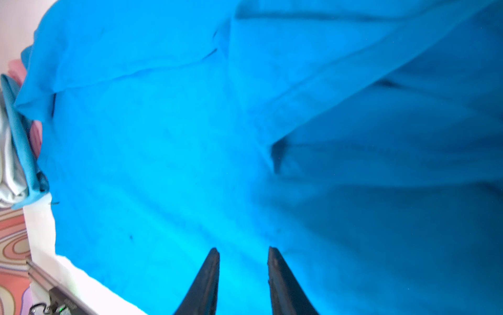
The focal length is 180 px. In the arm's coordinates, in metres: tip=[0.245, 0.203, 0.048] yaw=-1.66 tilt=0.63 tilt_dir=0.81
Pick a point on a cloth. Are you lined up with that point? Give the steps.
Cloth: at (311, 136)
Where the gripper would land, going straight down: (263, 229)
Error right in the image ≈ 0.030 m
Error up in the image ≈ 0.061 m
Image right, in the arm's axes = (cos(yaw), sin(yaw)) = (cos(-1.66), sin(-1.66)) = (-0.089, -0.996)
Image up, in the arm's axes = (-sin(yaw), cos(yaw)) = (0.996, -0.089)
Move = error right · image right + error up · image up = 0.030 · (-0.089, -0.996) + 0.061 · (0.996, -0.089) = (0.058, -0.035) m
Target = tip + move = (0.245, 0.203) + (0.058, -0.035) = (0.303, 0.168) m
Length of the move = √(0.058² + (-0.035)²) = 0.068 m
Lined up (within 0.02 m)? 0.068 ≥ 0.02, so no
